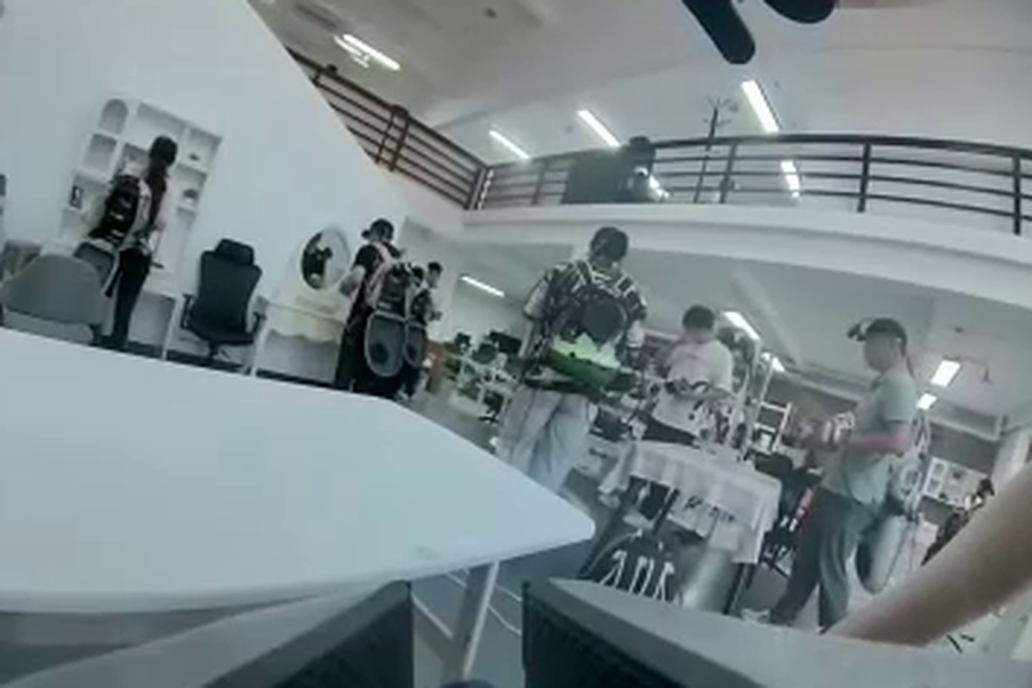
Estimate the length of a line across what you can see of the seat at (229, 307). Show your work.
Actual size ≈ 54.7 cm
Edge pixels: (193, 294), (262, 319)
Apparent size = √((262 - 193)² + (319 - 294)²) = 73 px
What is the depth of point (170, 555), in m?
0.245
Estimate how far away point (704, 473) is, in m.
1.561
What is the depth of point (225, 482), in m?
0.374
